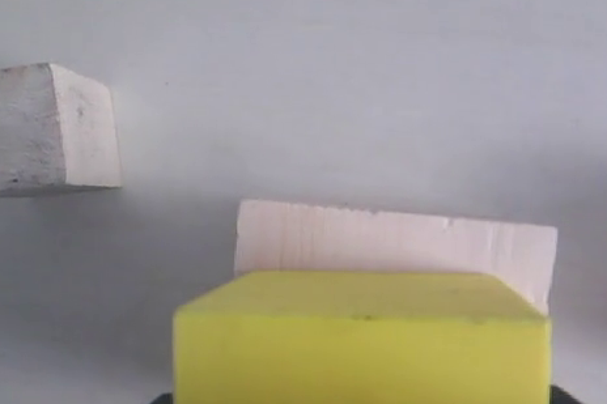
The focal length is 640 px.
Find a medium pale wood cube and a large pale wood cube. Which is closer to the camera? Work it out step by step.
Medium pale wood cube: pixel (283, 237), depth ≈ 16.3 cm
Large pale wood cube: pixel (30, 127), depth ≈ 20.8 cm
Depths: 16.3 < 20.8
Answer: medium pale wood cube
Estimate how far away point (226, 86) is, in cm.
24.2
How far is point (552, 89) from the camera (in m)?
0.230
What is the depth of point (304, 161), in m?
0.241
